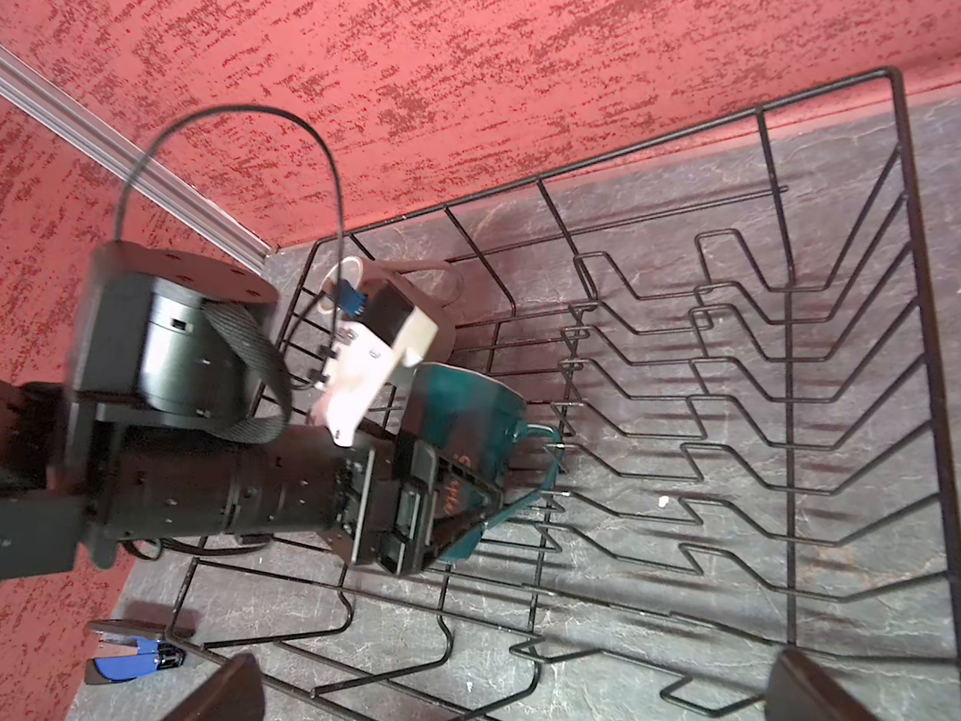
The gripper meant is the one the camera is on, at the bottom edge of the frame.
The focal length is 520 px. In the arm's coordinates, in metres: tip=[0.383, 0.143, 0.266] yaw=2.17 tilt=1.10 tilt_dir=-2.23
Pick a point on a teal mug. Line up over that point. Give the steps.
Teal mug: pixel (472, 412)
Spot straight below the gripper: (745, 709)
Gap right in the picture ≈ -0.107 m
Gap up in the picture ≈ 0.152 m
Picture right, in the arm's axes = (cos(yaw), sin(yaw)) = (cos(2.17), sin(2.17)) = (-0.564, 0.826)
Picture up, in the arm's axes = (-sin(yaw), cos(yaw)) = (-0.826, -0.564)
Move = gap right · picture right + gap up · picture up = -0.107 · (-0.564, 0.826) + 0.152 · (-0.826, -0.564) = (-0.065, -0.174) m
Target = tip + move = (0.383, 0.143) + (-0.065, -0.174) = (0.318, -0.031) m
Length of the move = √((-0.065)² + (-0.174)²) = 0.186 m
Lined up before moving (within 0.02 m)? 0.186 ≥ 0.02, so no
